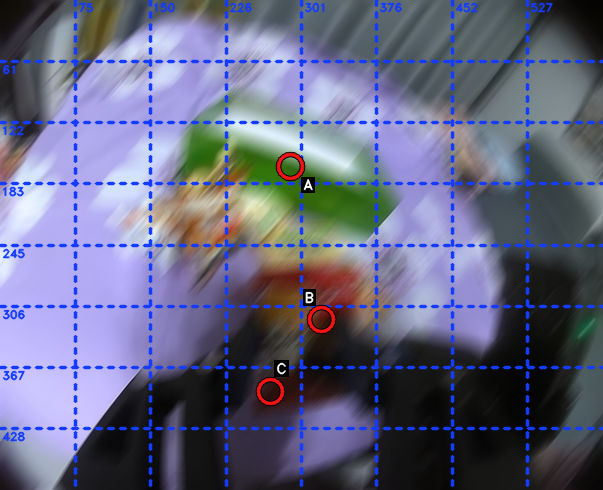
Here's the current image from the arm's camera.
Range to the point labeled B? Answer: approximately 11.6cm
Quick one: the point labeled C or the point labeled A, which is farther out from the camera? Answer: the point labeled A
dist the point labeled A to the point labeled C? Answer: approximately 20.9cm
